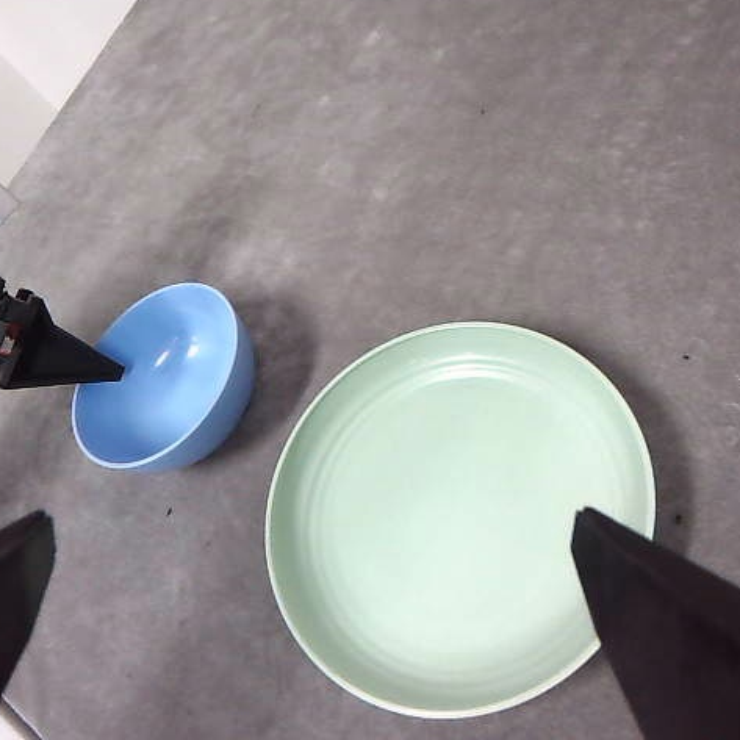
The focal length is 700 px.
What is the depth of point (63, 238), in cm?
71.1
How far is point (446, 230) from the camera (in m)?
0.466
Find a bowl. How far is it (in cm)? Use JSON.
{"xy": [180, 341], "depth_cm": 51.4}
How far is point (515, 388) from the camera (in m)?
0.382
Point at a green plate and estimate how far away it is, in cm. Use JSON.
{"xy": [437, 473], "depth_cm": 38.3}
